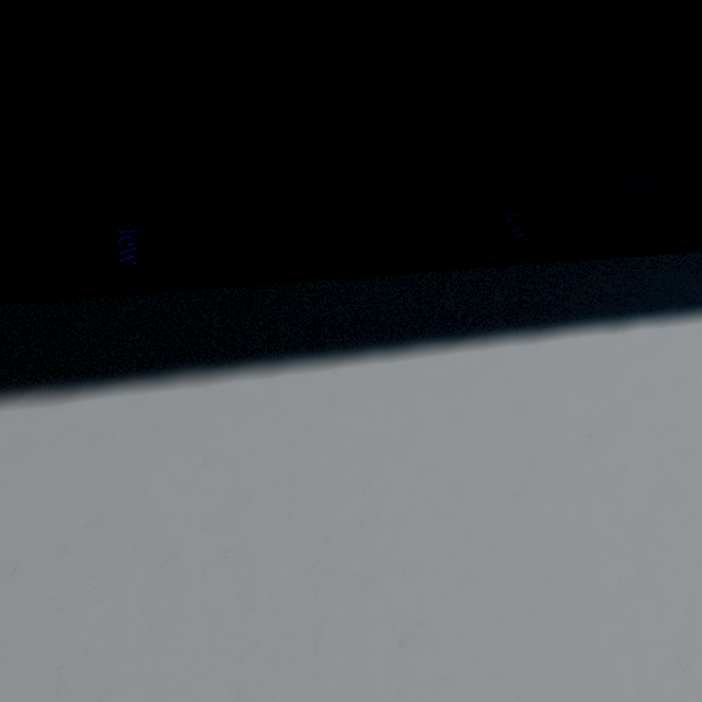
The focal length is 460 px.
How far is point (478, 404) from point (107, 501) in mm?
1863

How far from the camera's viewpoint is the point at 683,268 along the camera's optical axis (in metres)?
3.42

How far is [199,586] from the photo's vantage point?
1917mm

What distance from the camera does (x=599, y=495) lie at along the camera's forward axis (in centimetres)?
242

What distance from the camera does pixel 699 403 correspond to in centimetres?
283

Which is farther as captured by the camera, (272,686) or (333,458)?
(333,458)

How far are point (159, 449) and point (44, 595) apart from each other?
0.67m

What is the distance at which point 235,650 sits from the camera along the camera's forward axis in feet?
6.04

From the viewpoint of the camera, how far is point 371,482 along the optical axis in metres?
2.25

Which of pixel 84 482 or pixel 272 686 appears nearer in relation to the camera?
pixel 272 686

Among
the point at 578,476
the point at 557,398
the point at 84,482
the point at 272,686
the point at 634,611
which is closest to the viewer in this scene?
the point at 272,686

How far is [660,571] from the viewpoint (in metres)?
2.28

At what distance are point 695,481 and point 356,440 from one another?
1890mm

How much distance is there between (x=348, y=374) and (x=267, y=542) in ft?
2.99

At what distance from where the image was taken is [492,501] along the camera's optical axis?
2.30 metres

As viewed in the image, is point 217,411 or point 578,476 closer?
point 217,411

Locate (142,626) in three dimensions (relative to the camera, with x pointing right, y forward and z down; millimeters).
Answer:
(-806, 1821, 1063)

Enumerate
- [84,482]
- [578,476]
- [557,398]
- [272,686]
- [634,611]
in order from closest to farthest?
[272,686]
[84,482]
[634,611]
[578,476]
[557,398]

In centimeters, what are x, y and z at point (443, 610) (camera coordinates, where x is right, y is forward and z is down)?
(40, 204, 112)

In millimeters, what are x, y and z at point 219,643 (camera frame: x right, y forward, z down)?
(-512, 1835, 1137)

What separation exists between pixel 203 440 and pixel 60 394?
2.35ft

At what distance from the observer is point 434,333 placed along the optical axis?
2.74 metres

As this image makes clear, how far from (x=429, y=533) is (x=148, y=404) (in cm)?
147
